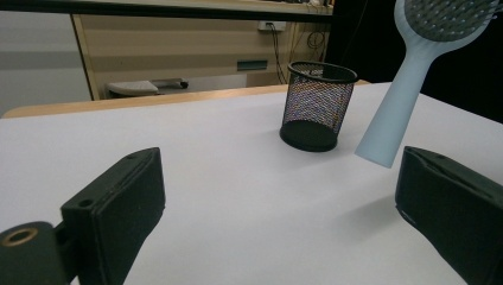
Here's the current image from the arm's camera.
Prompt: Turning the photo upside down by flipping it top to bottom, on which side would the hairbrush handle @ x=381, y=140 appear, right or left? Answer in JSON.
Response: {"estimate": "right"}

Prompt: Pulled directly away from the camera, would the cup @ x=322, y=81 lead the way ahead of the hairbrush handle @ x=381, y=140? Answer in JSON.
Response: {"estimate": "yes"}

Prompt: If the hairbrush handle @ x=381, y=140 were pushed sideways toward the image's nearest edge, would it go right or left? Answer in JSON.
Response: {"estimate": "right"}

